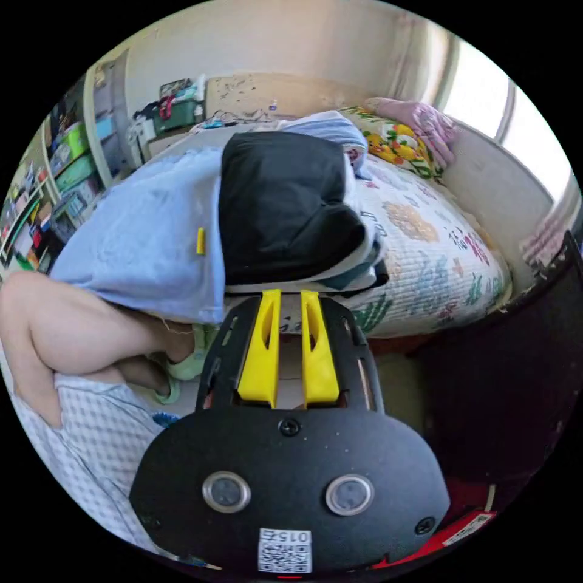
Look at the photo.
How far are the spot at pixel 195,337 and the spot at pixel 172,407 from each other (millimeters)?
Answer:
Approximately 697 mm.
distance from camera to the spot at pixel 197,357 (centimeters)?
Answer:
Close to 54.4 cm.
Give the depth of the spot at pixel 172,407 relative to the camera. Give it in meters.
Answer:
That's 0.746 m.
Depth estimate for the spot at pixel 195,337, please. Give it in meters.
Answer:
Its depth is about 0.509 m.
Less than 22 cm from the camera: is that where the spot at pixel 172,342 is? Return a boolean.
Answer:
False
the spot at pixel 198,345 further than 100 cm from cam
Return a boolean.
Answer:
False
